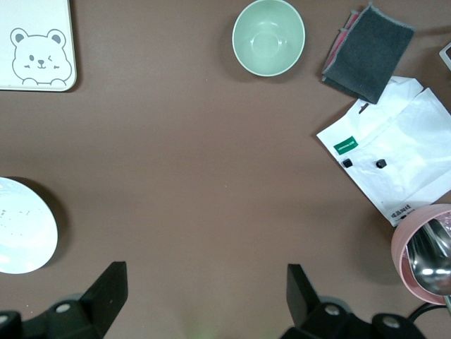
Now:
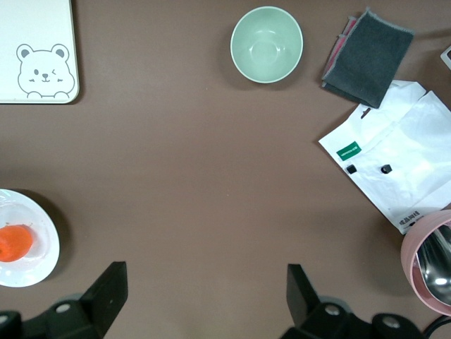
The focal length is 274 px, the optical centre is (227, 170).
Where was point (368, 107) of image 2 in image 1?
[366, 102]
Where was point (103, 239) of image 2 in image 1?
[102, 227]
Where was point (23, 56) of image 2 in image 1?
[17, 40]
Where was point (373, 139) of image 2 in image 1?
[369, 134]
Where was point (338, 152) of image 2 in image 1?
[335, 147]
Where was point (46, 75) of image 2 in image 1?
[41, 62]
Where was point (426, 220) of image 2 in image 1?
[417, 214]
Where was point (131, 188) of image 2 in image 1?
[129, 177]
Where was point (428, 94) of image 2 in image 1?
[425, 91]
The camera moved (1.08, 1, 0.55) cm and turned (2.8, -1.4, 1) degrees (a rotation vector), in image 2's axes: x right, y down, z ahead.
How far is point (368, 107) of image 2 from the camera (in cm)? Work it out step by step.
Match in image 1: (366, 102)
Lens distortion: small
Corrected for the turn = (366, 102) rotated by (-2.8, 1.4, -1) degrees = (372, 113)
Shift in y = 113 - 107 = 6 px, too small to triangulate
Depth by eye: about 51.1 cm
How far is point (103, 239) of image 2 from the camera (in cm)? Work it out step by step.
Match in image 1: (102, 227)
Lens distortion: small
Corrected for the turn = (102, 227) rotated by (-2.8, 1.4, -1) degrees = (110, 243)
Shift in x = 110 - 103 = 7 px, too small to triangulate
Depth by eye: about 60.0 cm
